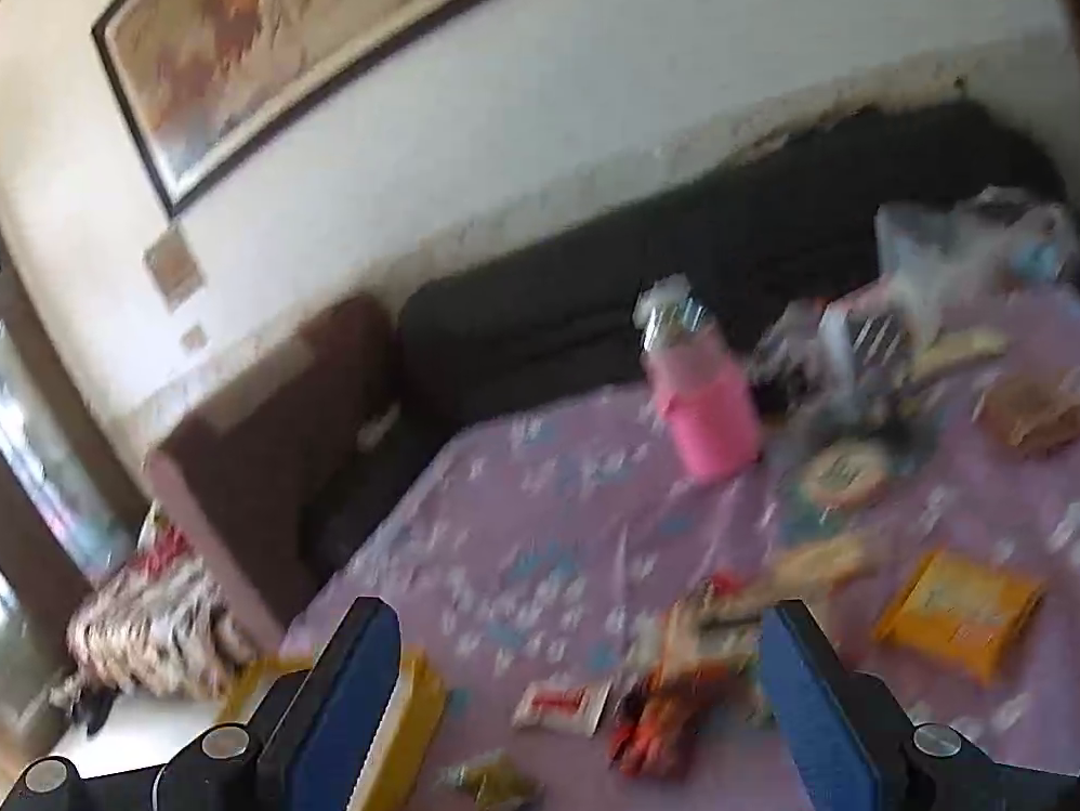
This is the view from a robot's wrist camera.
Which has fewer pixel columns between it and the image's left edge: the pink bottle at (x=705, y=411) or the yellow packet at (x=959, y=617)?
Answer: the pink bottle
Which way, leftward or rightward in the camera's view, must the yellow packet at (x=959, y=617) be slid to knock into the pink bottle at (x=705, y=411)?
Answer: leftward
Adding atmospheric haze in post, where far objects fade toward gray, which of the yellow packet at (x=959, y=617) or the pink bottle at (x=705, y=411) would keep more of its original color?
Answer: the yellow packet
